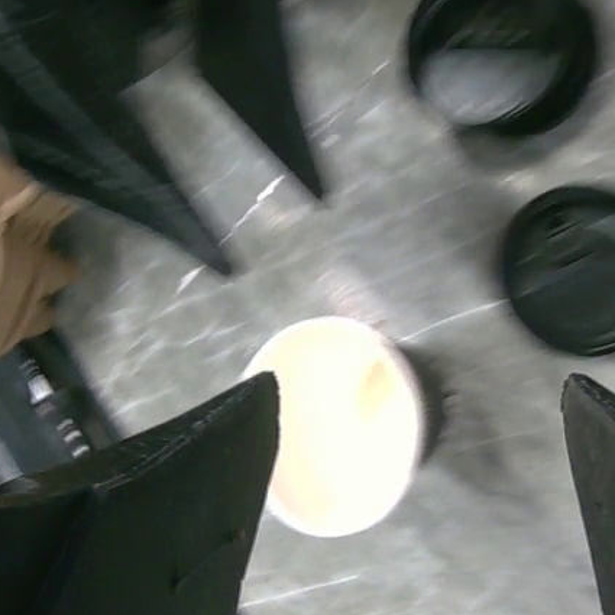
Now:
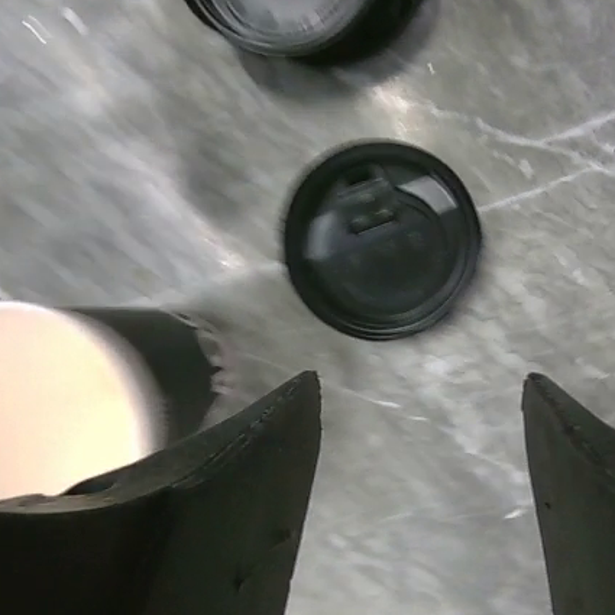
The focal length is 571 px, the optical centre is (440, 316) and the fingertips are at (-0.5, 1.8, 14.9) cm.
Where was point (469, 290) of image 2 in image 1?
out of view
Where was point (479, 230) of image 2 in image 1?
out of view
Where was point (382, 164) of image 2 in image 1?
[573, 209]
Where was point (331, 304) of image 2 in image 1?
[544, 331]
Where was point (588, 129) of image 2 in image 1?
out of view
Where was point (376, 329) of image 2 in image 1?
[583, 350]
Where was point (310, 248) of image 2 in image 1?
[522, 285]
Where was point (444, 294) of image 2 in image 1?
out of view
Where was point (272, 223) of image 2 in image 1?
[491, 267]
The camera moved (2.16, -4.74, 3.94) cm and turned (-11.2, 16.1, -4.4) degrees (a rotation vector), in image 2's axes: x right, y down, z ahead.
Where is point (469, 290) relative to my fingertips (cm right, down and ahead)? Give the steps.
Match in image 1: out of view, so can't triangulate
Estimated depth: about 28.3 cm
Right of the camera = (x - centre x) * depth / focal length = (469 - 440) * 28.3 / 571 = 1.4 cm
Down from the camera = (y - centre y) * depth / focal length = (290 - 316) * 28.3 / 571 = -1.3 cm
Offset = (right, down, depth) - fingertips = (1.4, -1.3, 28.3) - (-0.5, 1.8, 14.9) = (1.9, -3.1, 13.4) cm
Between the fingers? no
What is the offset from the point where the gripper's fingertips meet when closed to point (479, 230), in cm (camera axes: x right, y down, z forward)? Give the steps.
Match in image 1: out of view, so can't triangulate
Estimated depth: about 26.8 cm
Right of the camera = (x - centre x) * depth / focal length = (479 - 440) * 26.8 / 571 = 1.8 cm
Down from the camera = (y - centre y) * depth / focal length = (230 - 316) * 26.8 / 571 = -4.0 cm
Offset = (right, down, depth) - fingertips = (1.8, -4.0, 26.8) - (-0.5, 1.8, 14.9) = (2.3, -5.8, 11.9) cm
Between the fingers? no
